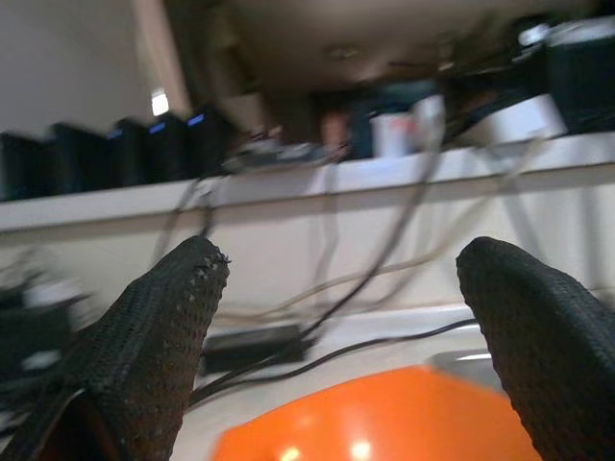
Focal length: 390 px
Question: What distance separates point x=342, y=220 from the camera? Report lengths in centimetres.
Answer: 51.7 cm.

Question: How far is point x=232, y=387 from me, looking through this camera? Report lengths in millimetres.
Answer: 433 mm.

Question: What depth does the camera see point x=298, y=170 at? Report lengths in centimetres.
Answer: 49.6 cm.

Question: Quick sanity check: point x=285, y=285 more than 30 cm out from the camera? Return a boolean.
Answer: True

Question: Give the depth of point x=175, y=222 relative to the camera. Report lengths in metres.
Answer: 0.538 m.

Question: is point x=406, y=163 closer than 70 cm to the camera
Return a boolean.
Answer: True

